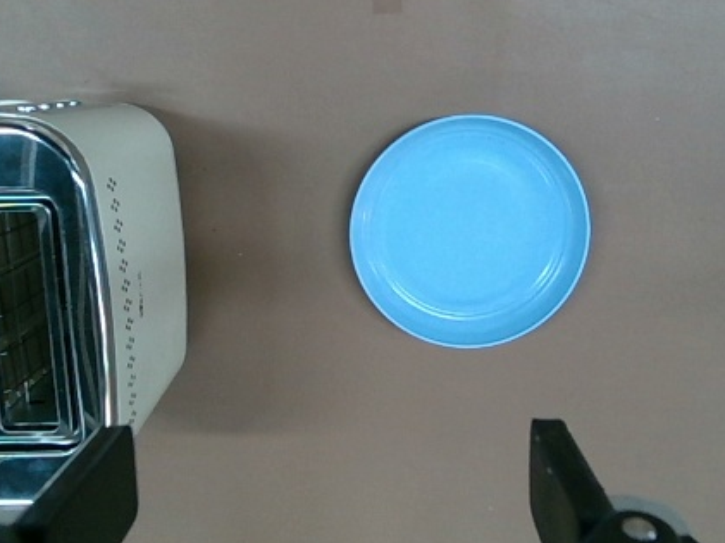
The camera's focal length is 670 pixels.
Input: For someone being photographed and looking back at this camera, is the toaster on their left or right?
Output: right
Input: If you had to point to where the toaster isn't, would you point left or right of centre?
Output: right
